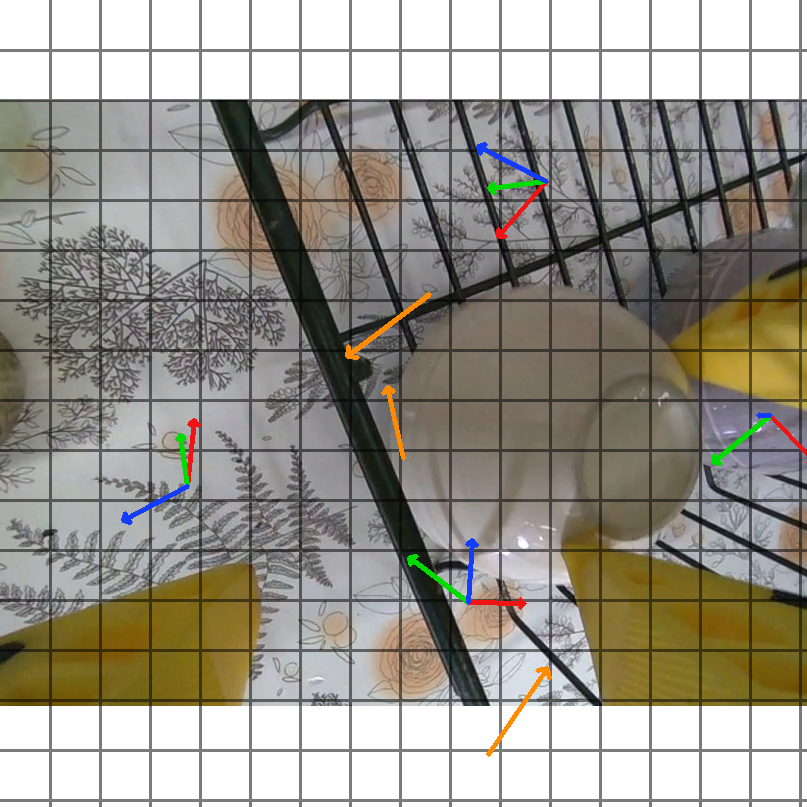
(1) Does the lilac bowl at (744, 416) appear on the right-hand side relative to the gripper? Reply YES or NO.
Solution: YES
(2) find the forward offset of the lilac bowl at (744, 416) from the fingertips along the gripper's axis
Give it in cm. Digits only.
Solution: 10.9
